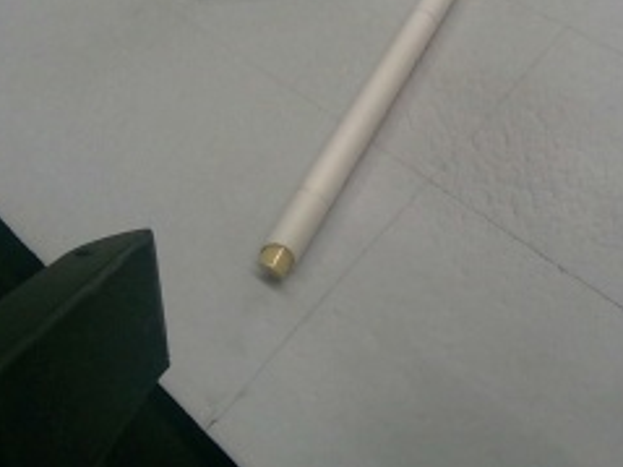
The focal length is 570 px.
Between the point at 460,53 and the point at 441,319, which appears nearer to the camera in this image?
the point at 441,319

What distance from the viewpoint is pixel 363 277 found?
0.188 meters

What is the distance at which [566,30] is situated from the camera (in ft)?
0.708

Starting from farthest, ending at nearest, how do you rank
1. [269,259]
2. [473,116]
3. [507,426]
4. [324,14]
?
1. [324,14]
2. [473,116]
3. [269,259]
4. [507,426]

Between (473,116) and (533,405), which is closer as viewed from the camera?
(533,405)

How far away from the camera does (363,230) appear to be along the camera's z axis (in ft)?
0.640

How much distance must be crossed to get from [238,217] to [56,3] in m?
0.155

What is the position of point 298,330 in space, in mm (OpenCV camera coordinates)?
(-4, 31, 185)

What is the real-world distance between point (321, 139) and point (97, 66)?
110 millimetres

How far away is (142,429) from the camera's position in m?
0.182

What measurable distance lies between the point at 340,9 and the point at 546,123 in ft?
0.340

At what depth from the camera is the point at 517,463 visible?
155 mm

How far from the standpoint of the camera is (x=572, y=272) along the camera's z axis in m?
0.174

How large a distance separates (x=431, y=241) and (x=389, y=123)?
0.051 m

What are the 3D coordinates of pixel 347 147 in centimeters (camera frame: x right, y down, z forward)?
(1.3, -3.0, 19.9)

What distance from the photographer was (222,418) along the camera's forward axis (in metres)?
0.178

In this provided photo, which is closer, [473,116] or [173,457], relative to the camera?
[173,457]

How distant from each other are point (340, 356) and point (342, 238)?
0.132ft

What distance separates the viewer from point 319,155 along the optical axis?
212 mm

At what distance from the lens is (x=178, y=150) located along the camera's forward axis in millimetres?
227

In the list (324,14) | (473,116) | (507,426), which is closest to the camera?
(507,426)

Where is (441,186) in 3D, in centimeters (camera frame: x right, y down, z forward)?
(4.6, -1.7, 19.6)

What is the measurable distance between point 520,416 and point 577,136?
0.333ft
